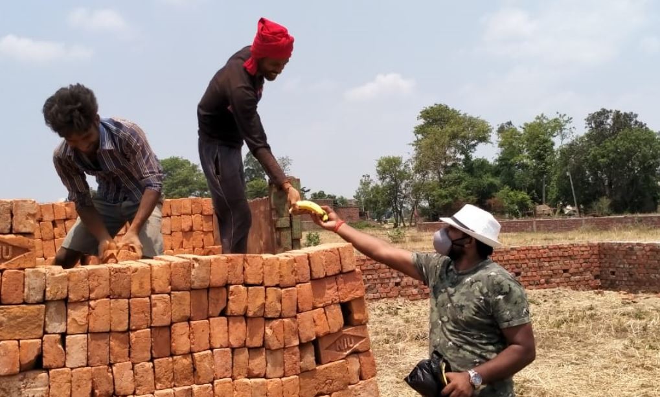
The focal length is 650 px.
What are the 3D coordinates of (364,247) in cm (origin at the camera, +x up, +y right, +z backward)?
(-27, 19, -355)

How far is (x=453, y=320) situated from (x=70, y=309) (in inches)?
76.1

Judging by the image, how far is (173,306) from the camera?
349cm

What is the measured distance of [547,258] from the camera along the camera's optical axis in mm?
14125

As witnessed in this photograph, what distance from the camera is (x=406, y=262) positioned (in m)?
3.43

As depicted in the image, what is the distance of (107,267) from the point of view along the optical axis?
11.0 feet

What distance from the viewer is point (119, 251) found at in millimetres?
3844

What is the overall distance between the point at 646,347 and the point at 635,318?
1.84 m

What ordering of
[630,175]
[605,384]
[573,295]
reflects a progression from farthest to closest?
1. [630,175]
2. [573,295]
3. [605,384]

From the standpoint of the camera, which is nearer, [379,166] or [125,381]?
[125,381]

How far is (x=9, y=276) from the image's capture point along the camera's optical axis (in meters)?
3.23

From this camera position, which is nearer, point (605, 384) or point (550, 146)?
point (605, 384)

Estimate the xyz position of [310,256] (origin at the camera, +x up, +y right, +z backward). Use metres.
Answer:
(-0.34, -0.11, -3.80)

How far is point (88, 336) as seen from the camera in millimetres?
3338

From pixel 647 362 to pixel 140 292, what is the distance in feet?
21.6

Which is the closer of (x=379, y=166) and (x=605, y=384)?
(x=605, y=384)

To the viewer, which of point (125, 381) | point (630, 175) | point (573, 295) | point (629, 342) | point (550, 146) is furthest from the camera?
point (550, 146)

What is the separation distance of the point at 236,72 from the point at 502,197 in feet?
126

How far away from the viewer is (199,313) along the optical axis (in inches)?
140

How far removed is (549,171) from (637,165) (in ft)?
32.3

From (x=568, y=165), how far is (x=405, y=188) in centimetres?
1059

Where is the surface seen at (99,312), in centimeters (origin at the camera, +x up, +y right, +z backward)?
(-59, -119, -334)

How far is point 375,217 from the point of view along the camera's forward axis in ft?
170
